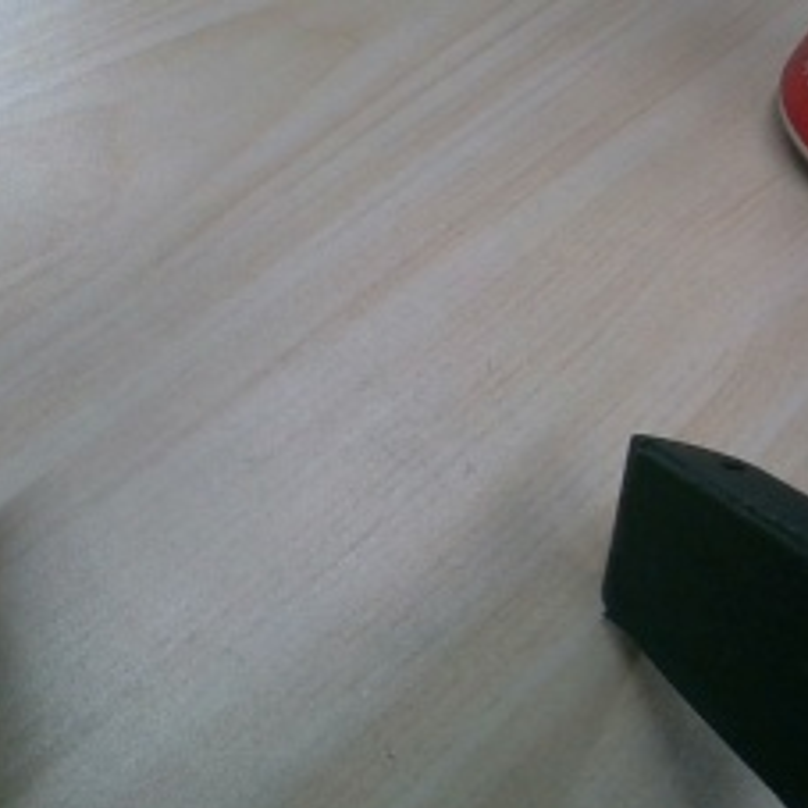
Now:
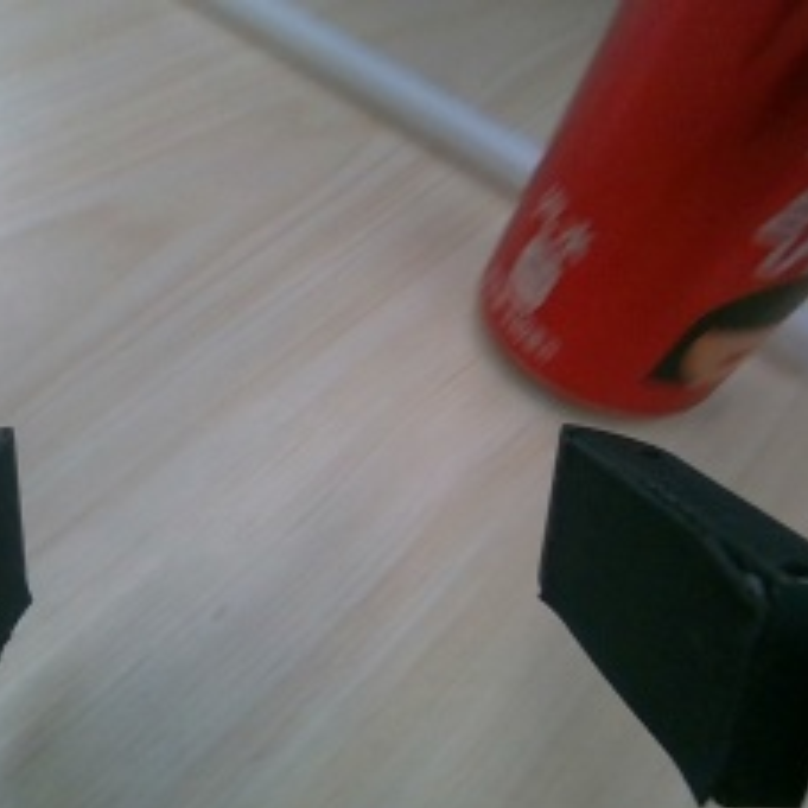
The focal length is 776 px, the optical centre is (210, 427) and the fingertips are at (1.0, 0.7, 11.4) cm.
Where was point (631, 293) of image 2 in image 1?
out of view
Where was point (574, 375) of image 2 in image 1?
out of view
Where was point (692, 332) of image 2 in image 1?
out of view
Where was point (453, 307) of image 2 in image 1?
[740, 115]
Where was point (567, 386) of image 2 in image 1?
out of view
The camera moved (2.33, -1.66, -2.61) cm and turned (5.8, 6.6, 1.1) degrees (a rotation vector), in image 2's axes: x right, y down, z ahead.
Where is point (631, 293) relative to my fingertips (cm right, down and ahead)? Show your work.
Match in image 1: out of view, so can't triangulate
Estimated depth ~ 15.2 cm
Right of the camera = (x - centre x) * depth / focal length = (631 - 210) * 15.2 / 776 = 8.2 cm
Down from the camera = (y - centre y) * depth / focal length = (293 - 427) * 15.2 / 776 = -2.6 cm
From the fingertips = (right, down, depth) - fingertips = (8.2, -2.6, 15.2) - (1.0, 0.7, 11.4) = (7.2, -3.3, 3.8) cm
Between the fingers? no
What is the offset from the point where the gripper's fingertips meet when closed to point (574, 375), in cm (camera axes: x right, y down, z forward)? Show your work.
Match in image 1: out of view, so can't triangulate
Estimated depth ~ 16.8 cm
Right of the camera = (x - centre x) * depth / focal length = (574 - 210) * 16.8 / 776 = 7.9 cm
Down from the camera = (y - centre y) * depth / focal length = (375 - 427) * 16.8 / 776 = -1.1 cm
From the fingertips = (right, down, depth) - fingertips = (7.9, -1.1, 16.8) - (1.0, 0.7, 11.4) = (6.9, -1.8, 5.4) cm
Between the fingers? no
